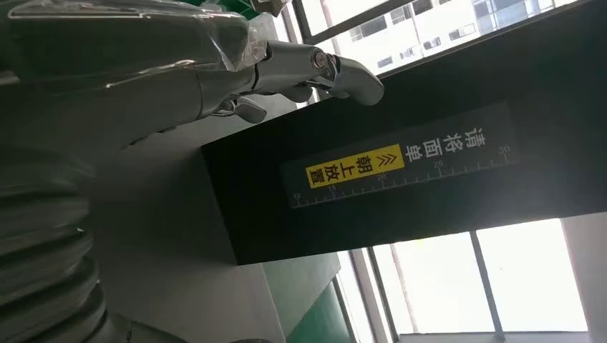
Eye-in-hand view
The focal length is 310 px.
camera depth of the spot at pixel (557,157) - 21.1 cm
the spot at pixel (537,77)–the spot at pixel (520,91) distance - 1.3 cm
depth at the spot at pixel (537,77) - 20.7 cm
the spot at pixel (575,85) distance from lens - 20.0 cm
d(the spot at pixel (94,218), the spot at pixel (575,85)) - 34.5 cm
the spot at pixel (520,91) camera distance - 21.2 cm
